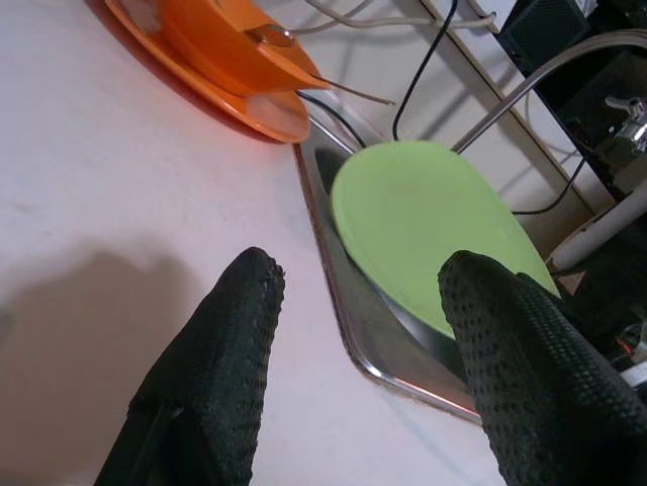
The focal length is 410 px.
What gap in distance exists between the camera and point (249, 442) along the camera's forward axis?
0.071 meters

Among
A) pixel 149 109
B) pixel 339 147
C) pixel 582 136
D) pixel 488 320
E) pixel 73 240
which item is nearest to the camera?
pixel 488 320

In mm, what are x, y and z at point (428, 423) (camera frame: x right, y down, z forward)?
(58, 98, 233)

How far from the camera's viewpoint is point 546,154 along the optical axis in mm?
673

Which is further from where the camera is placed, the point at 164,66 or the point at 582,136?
the point at 582,136

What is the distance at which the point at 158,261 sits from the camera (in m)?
0.160

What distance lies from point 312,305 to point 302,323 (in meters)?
0.018

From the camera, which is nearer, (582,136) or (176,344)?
(176,344)

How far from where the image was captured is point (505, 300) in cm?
7.5

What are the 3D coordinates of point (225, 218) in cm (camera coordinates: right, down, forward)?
(-5.2, -1.6, 21.5)

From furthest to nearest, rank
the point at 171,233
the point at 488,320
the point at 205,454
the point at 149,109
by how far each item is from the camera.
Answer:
the point at 149,109 > the point at 171,233 > the point at 488,320 > the point at 205,454

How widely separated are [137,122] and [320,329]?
0.148 meters

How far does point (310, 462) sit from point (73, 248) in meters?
0.115

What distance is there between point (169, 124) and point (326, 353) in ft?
0.522

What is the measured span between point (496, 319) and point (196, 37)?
0.280m

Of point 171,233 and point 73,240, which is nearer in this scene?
point 73,240

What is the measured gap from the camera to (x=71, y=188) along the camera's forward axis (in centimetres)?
15.5

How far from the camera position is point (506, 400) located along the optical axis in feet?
0.227

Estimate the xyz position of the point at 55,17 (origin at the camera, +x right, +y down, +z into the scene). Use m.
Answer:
(-0.153, -0.131, 0.229)

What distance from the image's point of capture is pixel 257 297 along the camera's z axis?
0.079 meters

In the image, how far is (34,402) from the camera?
10.3 centimetres

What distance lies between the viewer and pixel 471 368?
8.5cm

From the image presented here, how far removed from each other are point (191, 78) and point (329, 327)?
188 millimetres
